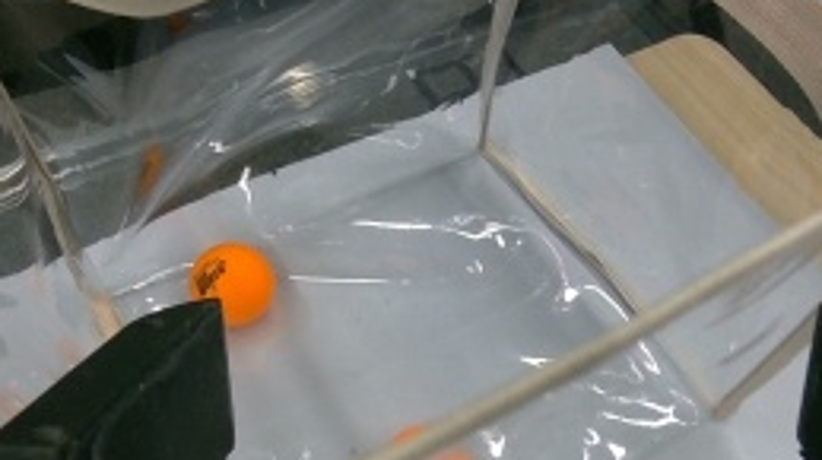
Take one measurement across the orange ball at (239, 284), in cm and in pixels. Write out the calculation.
Actual size ≈ 4.4 cm
Endpoints: (203, 252), (267, 309)
Size in pixels = √((267 - 203)² + (309 - 252)²) = 86 px
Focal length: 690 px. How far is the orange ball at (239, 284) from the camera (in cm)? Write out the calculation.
Depth = focal length · actual size / size in pixels = 690 · 4.4 / 86 = 35.3 cm
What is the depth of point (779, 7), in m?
0.249
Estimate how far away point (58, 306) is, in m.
0.344
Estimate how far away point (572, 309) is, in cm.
36.7
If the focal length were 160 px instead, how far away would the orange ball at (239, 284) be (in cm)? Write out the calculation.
Depth = focal length · actual size / size in pixels = 160 · 4.4 / 86 = 8.2 cm
